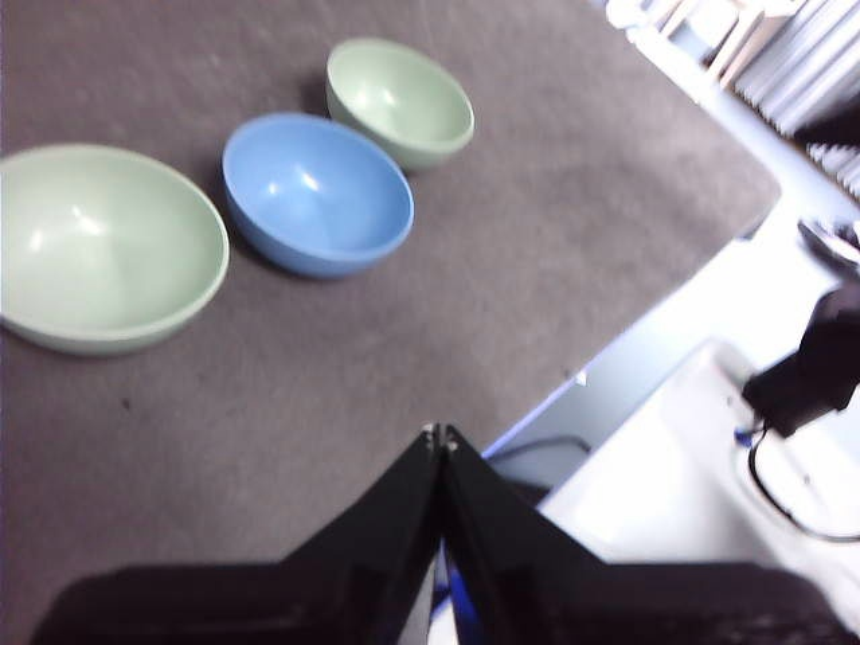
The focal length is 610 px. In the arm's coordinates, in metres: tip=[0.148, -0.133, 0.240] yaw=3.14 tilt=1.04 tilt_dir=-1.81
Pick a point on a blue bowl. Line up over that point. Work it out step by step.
Blue bowl: at (320, 200)
Where the gripper would land: (263, 640)
Error right in the image ≈ -0.010 m (measured parallel to the ground, though from here the point appears right of the landing spot)
Error up in the image ≈ 0.312 m
Image right, in the arm's axes = (cos(yaw), sin(yaw)) = (cos(3.14), sin(3.14)) = (-1.000, 0.002)
Image up, in the arm's axes = (-sin(yaw), cos(yaw)) = (-0.002, -1.000)
Move = error right · image right + error up · image up = -0.010 · (-1.000, 0.002) + 0.312 · (-0.002, -1.000) = (0.009, -0.312) m
New position = tip + move = (0.148, -0.133) + (0.009, -0.312) = (0.157, -0.445) m
Distance to move = √(0.009² + (-0.312)²) = 0.312 m
Lined up before the move (within 0.02 m)? 0.312 ≥ 0.02, so no
